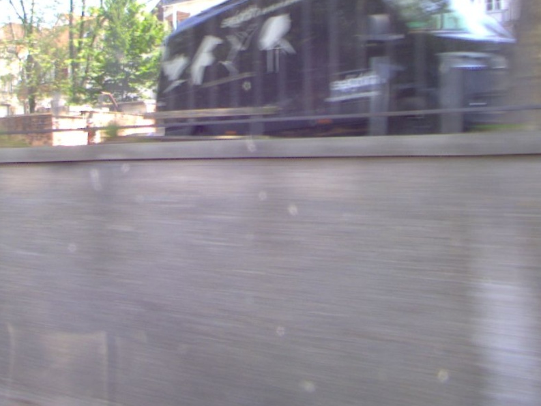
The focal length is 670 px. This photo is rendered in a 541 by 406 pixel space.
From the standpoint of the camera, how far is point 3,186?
3.91m

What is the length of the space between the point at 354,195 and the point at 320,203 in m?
0.15

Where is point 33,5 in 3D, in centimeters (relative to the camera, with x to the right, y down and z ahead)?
(-144, -116, 391)

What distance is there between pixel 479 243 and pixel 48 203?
7.57 feet

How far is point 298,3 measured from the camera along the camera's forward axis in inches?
125

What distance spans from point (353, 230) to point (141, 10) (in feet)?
5.45

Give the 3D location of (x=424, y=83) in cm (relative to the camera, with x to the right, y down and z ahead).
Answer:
(151, -114, 683)

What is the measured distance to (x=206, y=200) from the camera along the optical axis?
3.26 metres

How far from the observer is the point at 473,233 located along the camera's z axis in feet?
8.90

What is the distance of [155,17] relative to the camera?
11.2 ft

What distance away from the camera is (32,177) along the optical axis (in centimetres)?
378

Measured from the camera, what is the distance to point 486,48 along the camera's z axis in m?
6.62

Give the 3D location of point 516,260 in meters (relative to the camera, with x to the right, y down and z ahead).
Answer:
(0.92, 0.20, 2.67)

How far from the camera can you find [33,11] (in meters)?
3.91

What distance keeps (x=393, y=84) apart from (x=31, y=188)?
14.5 ft

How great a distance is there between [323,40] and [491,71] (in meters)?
4.03

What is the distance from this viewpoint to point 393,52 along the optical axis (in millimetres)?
7232
